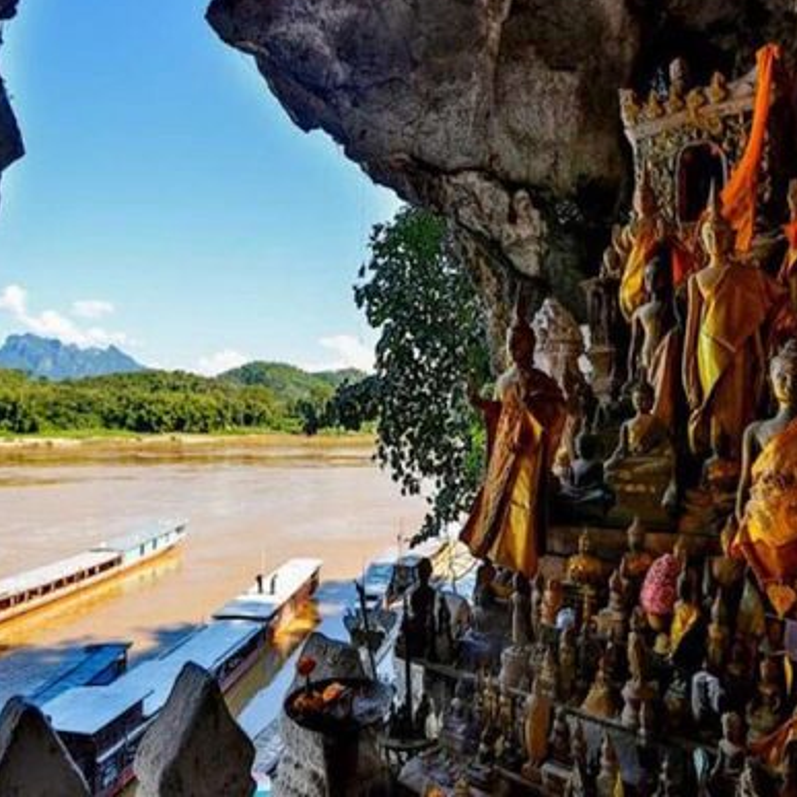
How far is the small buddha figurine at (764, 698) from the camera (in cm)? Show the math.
Edge pixels: (766, 656), (766, 735)
Real size ≈ 33.7 cm
Apparent size = 735 - 656 = 79 px
Focal length ≈ 680 px
Depth = focal length * real size / apparent size = 680 * 33.7 / 79 = 290.1 cm
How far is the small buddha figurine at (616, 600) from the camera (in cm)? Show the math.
Edge pixels: (619, 571), (601, 637)
Real size ≈ 38.0 cm
Apparent size = sqrt((619 - 601)^2 + (637 - 571)^2) = 68 px
Depth = focal length * real size / apparent size = 680 * 38.0 / 68 = 380.0 cm
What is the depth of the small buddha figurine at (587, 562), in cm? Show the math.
Edge pixels: (584, 529), (584, 587)
Real size ≈ 35.0 cm
Apparent size = 587 - 529 = 58 px
Depth = focal length * real size / apparent size = 680 * 35.0 / 58 = 410.3 cm
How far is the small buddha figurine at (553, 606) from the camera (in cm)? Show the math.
Edge pixels: (557, 578), (546, 627)
Real size ≈ 30.5 cm
Apparent size = sqrt((557 - 546)^2 + (627 - 578)^2) = 50 px
Depth = focal length * real size / apparent size = 680 * 30.5 / 50 = 414.8 cm
